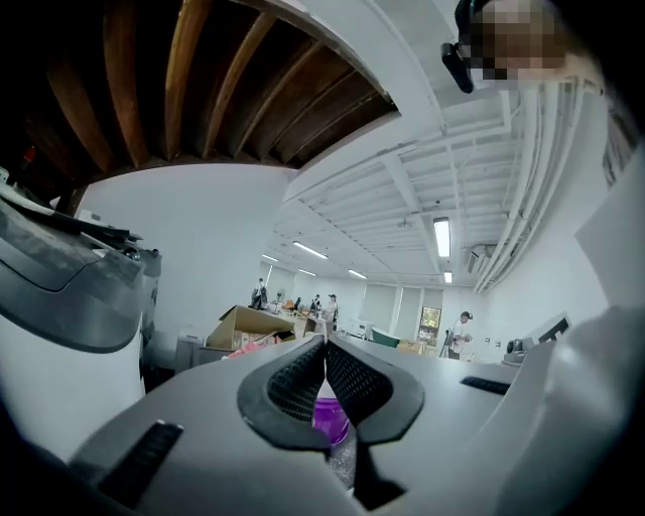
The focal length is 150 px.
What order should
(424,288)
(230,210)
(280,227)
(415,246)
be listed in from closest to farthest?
(230,210)
(415,246)
(280,227)
(424,288)

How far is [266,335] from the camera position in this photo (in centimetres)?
101.1

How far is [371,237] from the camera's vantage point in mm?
3158

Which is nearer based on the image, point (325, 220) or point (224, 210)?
point (224, 210)

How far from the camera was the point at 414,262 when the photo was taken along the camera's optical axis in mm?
3695

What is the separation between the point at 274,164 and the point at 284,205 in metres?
0.878

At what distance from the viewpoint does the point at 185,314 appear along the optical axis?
3.258 feet

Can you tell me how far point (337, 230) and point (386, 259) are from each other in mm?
1813

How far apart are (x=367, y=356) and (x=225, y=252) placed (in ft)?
4.846

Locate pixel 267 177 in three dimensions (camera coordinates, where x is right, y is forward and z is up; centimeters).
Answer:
(-57.7, 146.6, 90.1)

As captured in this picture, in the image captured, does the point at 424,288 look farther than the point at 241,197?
Yes

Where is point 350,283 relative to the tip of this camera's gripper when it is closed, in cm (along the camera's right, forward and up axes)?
(110.1, 560.7, -80.7)

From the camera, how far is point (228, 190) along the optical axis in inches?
47.02

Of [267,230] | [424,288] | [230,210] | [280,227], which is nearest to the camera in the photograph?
[230,210]

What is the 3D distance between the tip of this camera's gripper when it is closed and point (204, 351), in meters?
0.535

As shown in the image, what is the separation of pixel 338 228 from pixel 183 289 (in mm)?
2809

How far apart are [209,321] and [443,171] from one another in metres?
2.803

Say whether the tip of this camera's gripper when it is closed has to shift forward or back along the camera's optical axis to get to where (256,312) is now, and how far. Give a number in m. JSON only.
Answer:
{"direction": "forward", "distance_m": 0.868}

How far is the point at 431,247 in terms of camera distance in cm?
246.4

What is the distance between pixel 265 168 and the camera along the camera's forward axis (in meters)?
1.425

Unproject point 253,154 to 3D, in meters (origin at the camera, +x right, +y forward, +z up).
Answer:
(-0.675, 1.258, 1.065)

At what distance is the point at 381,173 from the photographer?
1.589 m

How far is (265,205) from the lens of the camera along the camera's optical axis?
149.9cm

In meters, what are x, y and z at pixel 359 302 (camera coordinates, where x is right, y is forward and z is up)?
(1.418, 5.466, -1.553)

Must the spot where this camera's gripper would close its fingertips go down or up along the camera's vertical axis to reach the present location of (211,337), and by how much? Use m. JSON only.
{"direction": "down", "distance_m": 0.469}

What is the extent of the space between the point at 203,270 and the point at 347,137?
5.710ft
